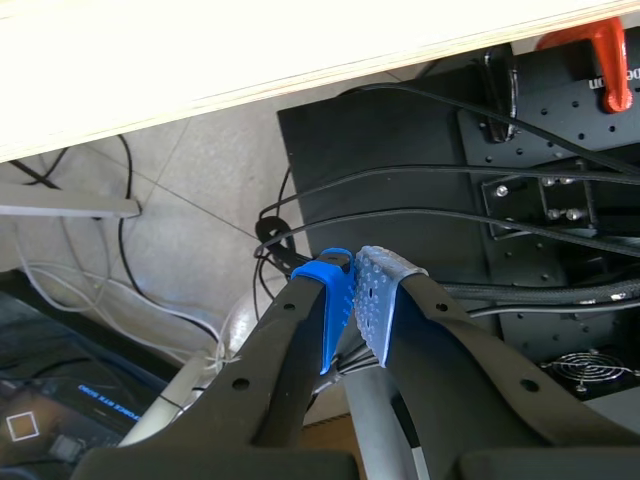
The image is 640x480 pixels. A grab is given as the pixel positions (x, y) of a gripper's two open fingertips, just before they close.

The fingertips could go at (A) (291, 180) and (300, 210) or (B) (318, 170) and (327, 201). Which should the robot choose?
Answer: B

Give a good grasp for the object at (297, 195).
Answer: [[320, 169], [330, 199]]

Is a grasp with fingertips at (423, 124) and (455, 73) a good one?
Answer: Yes

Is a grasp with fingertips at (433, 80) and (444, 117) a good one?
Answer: No

